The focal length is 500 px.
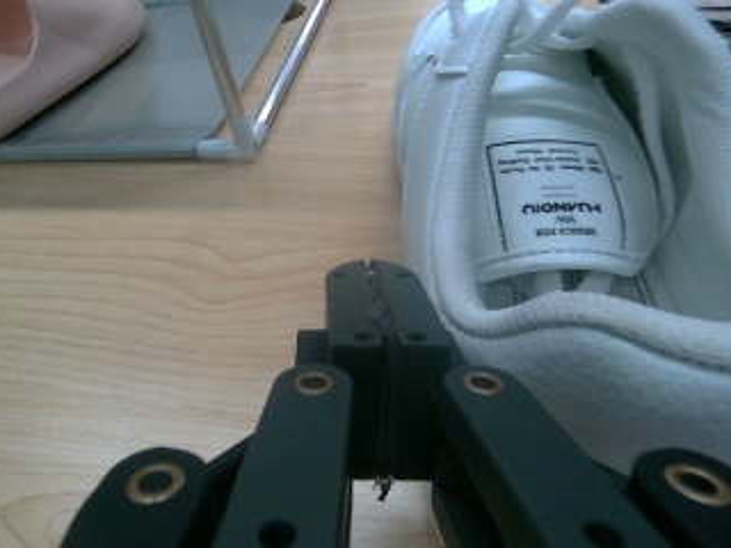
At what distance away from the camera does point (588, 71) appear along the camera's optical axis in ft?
0.610

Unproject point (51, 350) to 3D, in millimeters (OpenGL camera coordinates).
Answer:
(-137, -34, -205)

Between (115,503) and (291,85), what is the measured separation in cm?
32.6

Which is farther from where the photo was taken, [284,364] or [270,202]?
[270,202]

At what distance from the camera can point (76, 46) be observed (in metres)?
0.356

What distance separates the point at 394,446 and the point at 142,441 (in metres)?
0.132

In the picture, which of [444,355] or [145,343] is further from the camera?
[145,343]

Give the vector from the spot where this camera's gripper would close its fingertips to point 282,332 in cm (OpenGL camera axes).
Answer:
(-3.4, -1.8, -8.8)

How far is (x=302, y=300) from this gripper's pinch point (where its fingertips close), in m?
0.102

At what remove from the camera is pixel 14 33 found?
359mm

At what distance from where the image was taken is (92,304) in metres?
0.221

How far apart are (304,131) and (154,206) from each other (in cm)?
9.9

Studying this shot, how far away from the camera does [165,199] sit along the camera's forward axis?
267 mm

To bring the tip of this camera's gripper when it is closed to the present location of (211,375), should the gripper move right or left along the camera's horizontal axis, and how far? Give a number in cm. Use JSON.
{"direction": "left", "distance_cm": 6.0}

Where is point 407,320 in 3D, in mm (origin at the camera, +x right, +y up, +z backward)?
(7, -8, -87)

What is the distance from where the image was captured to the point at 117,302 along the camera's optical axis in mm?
220

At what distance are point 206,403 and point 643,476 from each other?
156mm

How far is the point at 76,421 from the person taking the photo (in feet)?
0.596

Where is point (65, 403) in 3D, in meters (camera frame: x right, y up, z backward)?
(-0.120, -0.052, -0.188)

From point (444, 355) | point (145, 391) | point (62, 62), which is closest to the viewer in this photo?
point (444, 355)

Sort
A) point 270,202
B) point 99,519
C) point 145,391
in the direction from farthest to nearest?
1. point 270,202
2. point 145,391
3. point 99,519

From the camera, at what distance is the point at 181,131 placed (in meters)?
0.304

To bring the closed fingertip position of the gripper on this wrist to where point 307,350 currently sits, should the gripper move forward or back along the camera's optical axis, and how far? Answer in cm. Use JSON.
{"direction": "back", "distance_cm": 2.2}

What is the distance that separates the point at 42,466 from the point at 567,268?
192 millimetres

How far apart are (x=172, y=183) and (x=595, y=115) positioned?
215mm

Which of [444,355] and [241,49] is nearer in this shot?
[444,355]

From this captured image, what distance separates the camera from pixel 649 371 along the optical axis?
8.3 cm
